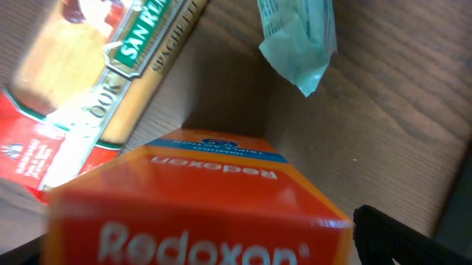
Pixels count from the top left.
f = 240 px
Should the TCP slide left or right to align with the red-and-yellow spaghetti pack at (96,73)?
1. left
2. right
=> 1. left
Horizontal and vertical move so the jaws point at the teal pouch at (299,37)?
1. 34 mm right and 62 mm down
2. 34 mm left and 62 mm down
3. 34 mm right and 62 mm up
4. 34 mm left and 62 mm up
=> 3. 34 mm right and 62 mm up
What's the image-vertical offset of the red-and-yellow spaghetti pack at (96,73) from the gripper's line in the wrist camera?
1. 38 mm up
2. 38 mm down
=> 1. 38 mm up
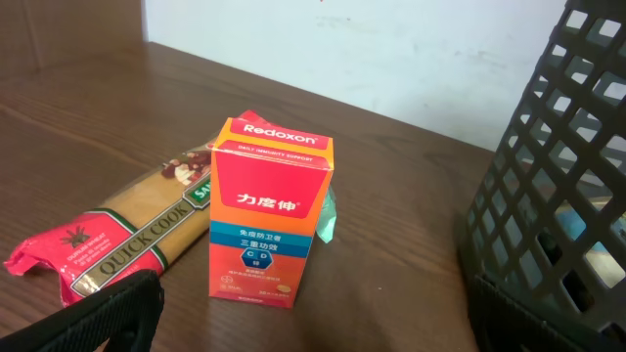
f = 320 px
Should the TCP slide left or right to align with the orange Redoxon box at (272,211)?
1. left
2. right
=> 1. left
